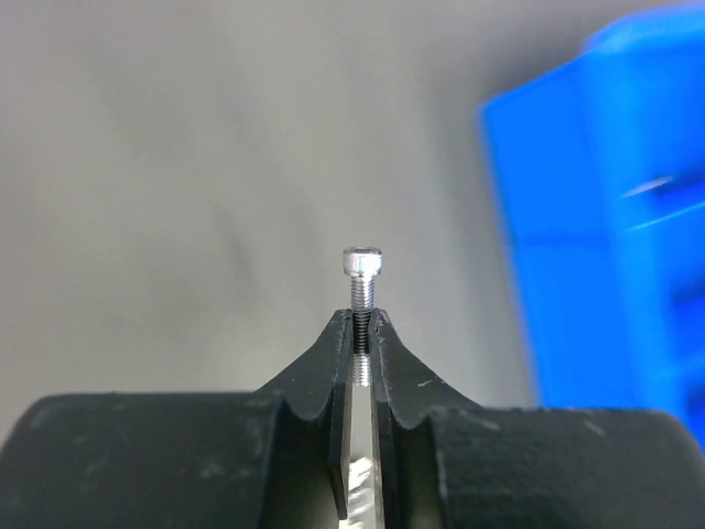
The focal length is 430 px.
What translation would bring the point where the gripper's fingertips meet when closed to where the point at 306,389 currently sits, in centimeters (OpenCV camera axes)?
(-1.1, 0.4, -6.9)

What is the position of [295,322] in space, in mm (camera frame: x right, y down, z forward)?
(-32, 29, 222)

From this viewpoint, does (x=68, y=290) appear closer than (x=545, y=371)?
Yes

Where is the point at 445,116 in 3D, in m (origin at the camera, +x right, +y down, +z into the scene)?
(0.051, -0.086, 0.248)

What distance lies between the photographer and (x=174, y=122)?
198 mm

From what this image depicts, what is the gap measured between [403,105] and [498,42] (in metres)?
0.079

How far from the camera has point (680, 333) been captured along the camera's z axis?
32.3 cm

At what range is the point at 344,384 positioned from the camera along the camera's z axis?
85mm

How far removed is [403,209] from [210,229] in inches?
4.07

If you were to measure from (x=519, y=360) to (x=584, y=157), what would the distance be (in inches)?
5.48

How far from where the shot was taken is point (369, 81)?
231 millimetres

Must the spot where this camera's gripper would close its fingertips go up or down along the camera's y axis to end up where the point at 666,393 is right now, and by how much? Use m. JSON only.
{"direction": "down", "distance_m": 0.040}

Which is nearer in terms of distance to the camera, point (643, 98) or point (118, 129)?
point (118, 129)

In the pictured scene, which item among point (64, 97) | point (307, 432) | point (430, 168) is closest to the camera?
point (307, 432)

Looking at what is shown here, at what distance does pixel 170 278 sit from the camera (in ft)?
0.656

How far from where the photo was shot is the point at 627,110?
294mm

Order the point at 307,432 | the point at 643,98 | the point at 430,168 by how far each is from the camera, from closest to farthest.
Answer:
the point at 307,432, the point at 430,168, the point at 643,98

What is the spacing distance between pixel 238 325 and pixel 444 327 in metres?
0.117

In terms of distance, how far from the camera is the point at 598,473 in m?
0.030

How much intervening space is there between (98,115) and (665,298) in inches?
14.81

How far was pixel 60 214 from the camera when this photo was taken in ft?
0.603

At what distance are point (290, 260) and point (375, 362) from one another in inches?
5.08

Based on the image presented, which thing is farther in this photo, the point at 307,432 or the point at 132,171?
the point at 132,171

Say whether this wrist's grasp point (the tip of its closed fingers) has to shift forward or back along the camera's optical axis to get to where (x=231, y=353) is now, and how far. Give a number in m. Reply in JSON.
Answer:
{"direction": "forward", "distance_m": 0.062}

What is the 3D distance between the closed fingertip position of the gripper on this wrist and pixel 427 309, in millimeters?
107

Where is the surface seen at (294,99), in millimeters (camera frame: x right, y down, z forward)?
(-32, -84, 218)

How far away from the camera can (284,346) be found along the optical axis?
0.723 ft
